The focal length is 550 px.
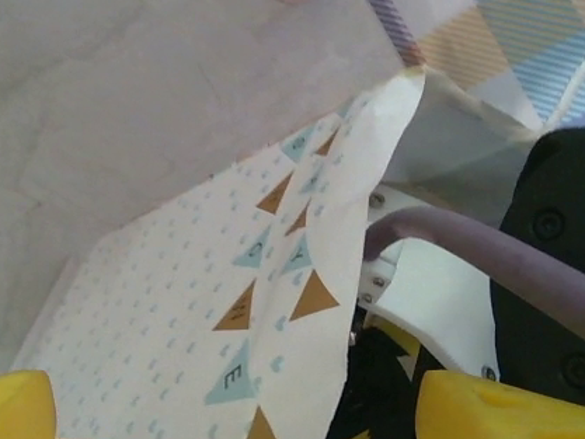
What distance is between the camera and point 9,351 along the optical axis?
12.02 inches

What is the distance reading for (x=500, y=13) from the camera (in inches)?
26.41

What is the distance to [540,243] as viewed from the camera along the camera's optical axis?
0.364 feet

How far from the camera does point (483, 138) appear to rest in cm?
18.0

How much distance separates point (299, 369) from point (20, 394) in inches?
2.06

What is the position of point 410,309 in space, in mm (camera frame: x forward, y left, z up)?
(178, -36, -28)

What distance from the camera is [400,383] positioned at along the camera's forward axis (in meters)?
0.205

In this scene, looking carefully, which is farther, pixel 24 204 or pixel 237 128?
pixel 237 128

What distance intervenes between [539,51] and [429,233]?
63.7 cm

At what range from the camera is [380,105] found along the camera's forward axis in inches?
5.58

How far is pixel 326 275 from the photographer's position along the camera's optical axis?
11.9 cm

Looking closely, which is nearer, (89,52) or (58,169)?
(58,169)

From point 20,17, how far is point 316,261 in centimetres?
34.3

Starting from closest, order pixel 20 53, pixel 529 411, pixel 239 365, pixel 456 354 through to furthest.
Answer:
pixel 529 411 → pixel 239 365 → pixel 456 354 → pixel 20 53

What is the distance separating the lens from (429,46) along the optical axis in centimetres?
73.5

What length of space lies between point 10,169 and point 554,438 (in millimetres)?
338

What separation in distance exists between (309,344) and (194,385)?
0.141 feet

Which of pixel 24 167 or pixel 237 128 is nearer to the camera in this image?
pixel 24 167

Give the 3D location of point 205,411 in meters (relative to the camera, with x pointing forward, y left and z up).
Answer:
(0.128, 0.020, -0.044)

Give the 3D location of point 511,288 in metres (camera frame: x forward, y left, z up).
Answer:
(0.096, -0.036, -0.011)

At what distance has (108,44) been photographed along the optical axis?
40.6 centimetres

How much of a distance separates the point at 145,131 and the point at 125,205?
6.4cm

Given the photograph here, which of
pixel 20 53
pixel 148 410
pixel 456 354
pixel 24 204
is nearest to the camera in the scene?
pixel 148 410
